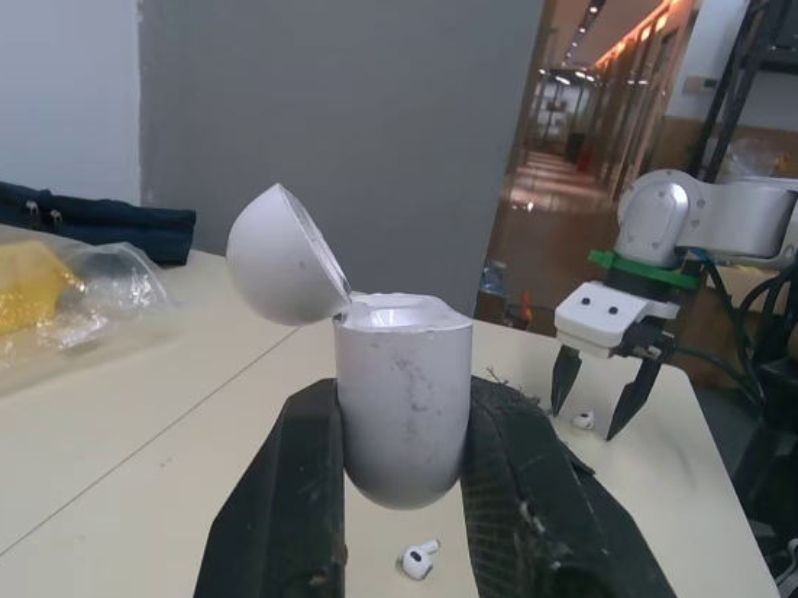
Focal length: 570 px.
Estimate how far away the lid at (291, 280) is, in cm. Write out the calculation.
Physical span ≈ 2.0 cm
Edge pixels: (245, 208), (317, 320)
Span in the image = sqrt((317 - 245)^2 + (320 - 208)^2) = 133 px
Distance = focal length * physical span / span in the image = 570 * 2.0 / 133 = 8.6 cm
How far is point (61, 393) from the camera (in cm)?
38.8
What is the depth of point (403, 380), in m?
0.078
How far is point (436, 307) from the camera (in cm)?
8.5
